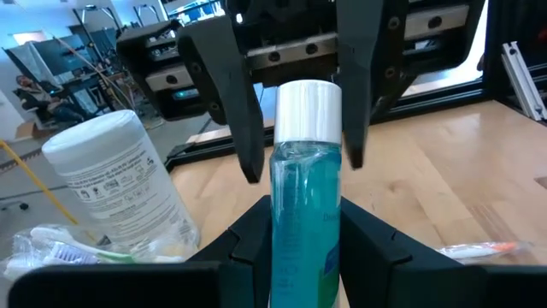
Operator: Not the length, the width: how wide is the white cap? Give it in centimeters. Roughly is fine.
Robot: 2
